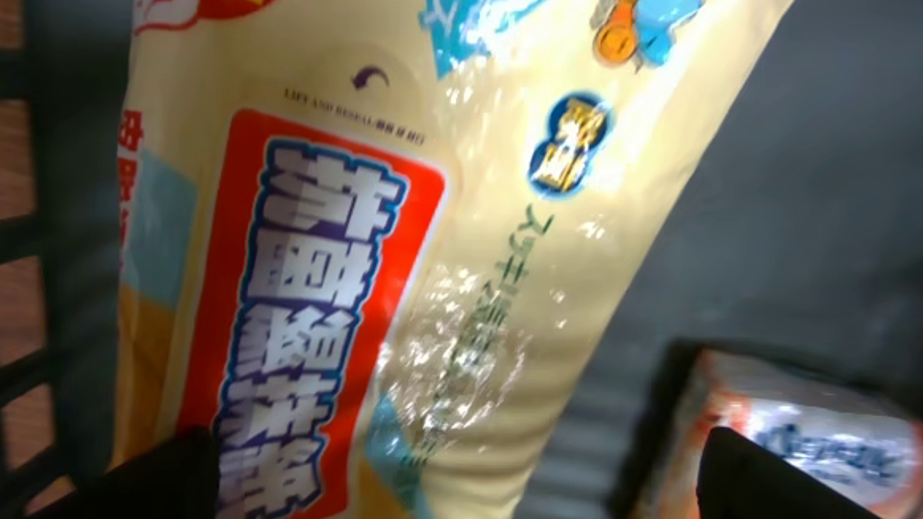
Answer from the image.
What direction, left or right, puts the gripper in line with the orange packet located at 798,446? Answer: right
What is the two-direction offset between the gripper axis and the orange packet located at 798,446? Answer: 8.8 cm right, then 2.3 cm down
